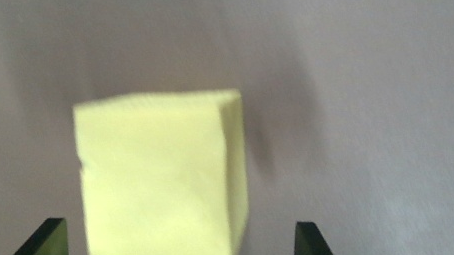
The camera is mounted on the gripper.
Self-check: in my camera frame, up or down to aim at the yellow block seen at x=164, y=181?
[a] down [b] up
[b]
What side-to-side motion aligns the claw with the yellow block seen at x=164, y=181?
left by 0.5 cm
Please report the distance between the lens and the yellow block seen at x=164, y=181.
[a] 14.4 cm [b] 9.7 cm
[a]
